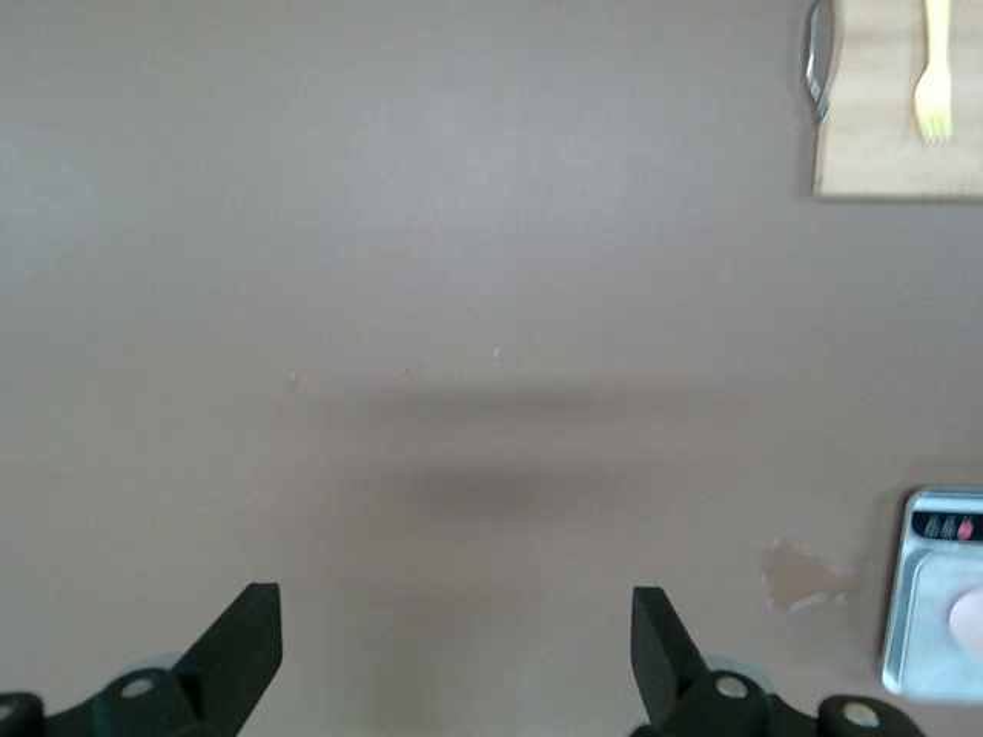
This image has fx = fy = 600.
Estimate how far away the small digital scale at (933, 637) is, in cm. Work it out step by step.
Actual span ~ 20.0 cm
Edge pixels: (932, 487), (932, 699)
Span in the image = 699 - 487 = 212 px
Depth = focal length * actual span / span in the image = 600 * 20.0 / 212 = 56.6 cm
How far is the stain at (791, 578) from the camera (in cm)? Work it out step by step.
Actual span ~ 8.5 cm
Edge pixels: (762, 565), (841, 601)
Span in the image = sqrt((841 - 762)**2 + (601 - 565)**2) = 87 px
Depth = focal length * actual span / span in the image = 600 * 8.5 / 87 = 58.6 cm
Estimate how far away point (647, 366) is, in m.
0.526
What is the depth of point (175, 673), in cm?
11.4
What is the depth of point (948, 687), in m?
0.544
